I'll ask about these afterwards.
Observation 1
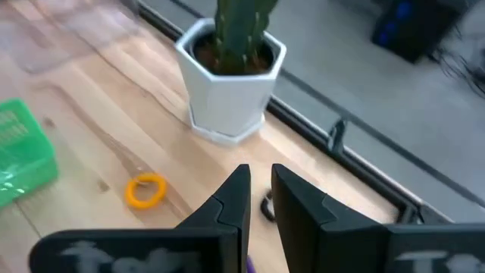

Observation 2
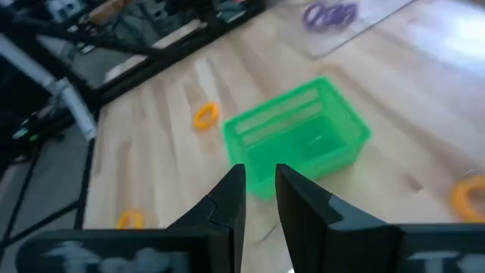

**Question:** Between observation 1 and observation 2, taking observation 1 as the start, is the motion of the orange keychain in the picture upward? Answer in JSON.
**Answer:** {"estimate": "yes"}

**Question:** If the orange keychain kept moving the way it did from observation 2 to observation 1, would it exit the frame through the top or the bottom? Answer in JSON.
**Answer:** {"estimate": "the bottom"}

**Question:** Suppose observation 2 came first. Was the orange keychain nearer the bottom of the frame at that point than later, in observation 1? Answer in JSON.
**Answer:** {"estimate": "no"}

